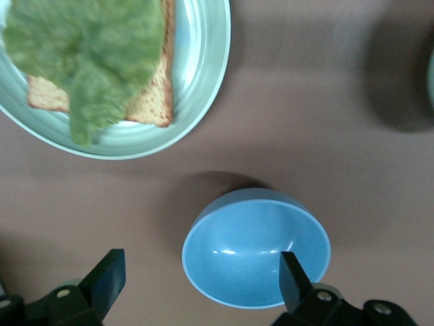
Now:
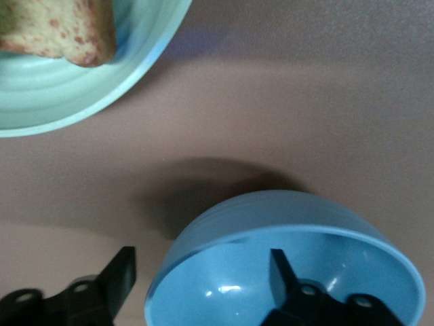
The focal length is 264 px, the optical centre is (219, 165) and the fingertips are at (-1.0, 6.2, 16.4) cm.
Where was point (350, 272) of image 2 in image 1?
[298, 239]
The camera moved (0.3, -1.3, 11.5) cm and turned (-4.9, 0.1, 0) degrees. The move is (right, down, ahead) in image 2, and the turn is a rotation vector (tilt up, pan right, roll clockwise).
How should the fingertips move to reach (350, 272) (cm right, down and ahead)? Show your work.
Same point in image 1: (298, 239)
Lens distortion: small
With the camera's turn undone = (298, 239) rotated by (4.9, -0.1, 0) degrees = (296, 215)
Parallax in y = 215 − 272 = -57 px
Pixels from centre = 215 − 165 = 50 px
Depth = (focal length × move down − pixels from centre × move ahead) ÷ parallax = (264 × (-1.3) − 50 × 11.5) ÷ (-57) = (-343.2 − 575) ÷ (-57) = -918.2 ÷ (-57) = 16.1 cm
Right of the camera = (x − centre x) × depth ÷ focal length = (350 − 219) × 16.1 ÷ 264 = 8.0 cm
Down from the camera = (y − centre y) × depth ÷ focal length = (272 − 165) × 16.1 ÷ 264 = 6.5 cm
Offset = (right, down, depth) − fingertips = (8.0, 6.5, 16.1) − (-1.0, 6.2, 16.4) = (9.0, 0.3, -0.3) cm
Between the fingers? no
